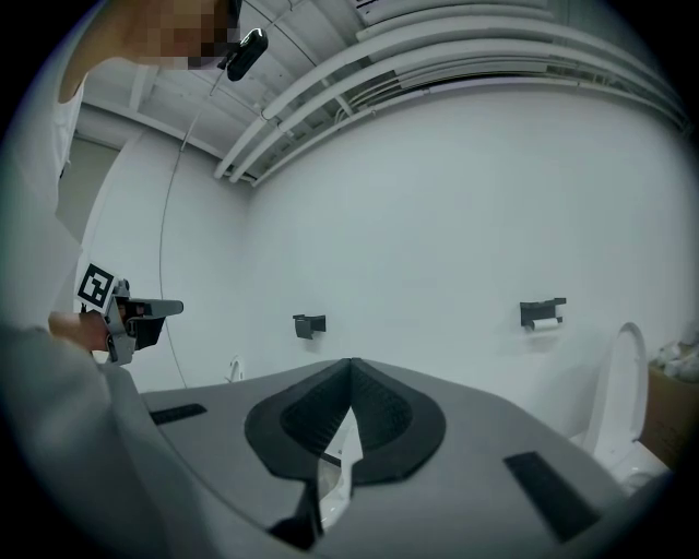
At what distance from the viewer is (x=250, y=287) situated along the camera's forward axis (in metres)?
1.449

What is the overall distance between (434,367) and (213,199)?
2.379 m

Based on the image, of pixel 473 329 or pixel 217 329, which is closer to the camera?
pixel 473 329

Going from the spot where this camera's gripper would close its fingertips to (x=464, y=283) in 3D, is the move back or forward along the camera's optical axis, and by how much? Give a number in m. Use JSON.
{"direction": "forward", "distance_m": 0.527}

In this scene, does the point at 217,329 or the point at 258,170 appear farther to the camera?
the point at 258,170

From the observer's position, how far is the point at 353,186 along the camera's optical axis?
39.53 inches

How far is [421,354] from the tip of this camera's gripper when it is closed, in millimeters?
733

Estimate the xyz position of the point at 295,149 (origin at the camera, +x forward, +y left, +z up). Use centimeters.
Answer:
(150.6, 61.1, 139.5)

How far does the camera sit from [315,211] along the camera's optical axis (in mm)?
1143

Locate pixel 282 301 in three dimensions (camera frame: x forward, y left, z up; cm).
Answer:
(118.6, 51.9, -20.0)

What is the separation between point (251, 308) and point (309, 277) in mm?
789

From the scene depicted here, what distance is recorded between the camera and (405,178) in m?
0.829

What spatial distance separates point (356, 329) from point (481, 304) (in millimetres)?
612

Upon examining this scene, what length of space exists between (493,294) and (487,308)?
2.53 inches

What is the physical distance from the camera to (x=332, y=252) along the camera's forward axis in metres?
1.009

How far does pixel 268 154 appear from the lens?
165.2 cm

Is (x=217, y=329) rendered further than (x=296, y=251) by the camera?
Yes

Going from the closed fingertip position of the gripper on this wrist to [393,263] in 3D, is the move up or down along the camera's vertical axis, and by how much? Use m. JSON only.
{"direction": "up", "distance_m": 0.112}

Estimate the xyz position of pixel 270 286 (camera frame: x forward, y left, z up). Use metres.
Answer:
(1.288, 0.669, -0.093)

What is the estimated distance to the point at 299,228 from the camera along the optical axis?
1.198 metres

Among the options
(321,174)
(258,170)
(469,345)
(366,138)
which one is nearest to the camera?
(469,345)

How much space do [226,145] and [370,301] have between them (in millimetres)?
2239

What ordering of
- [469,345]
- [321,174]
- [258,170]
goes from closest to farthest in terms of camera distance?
[469,345]
[321,174]
[258,170]

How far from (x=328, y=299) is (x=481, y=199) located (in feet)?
3.205

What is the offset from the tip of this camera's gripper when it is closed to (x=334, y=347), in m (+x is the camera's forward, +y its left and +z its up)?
(0.809, 0.088, -0.370)

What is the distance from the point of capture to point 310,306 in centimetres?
104.1

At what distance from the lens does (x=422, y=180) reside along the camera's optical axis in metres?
0.780
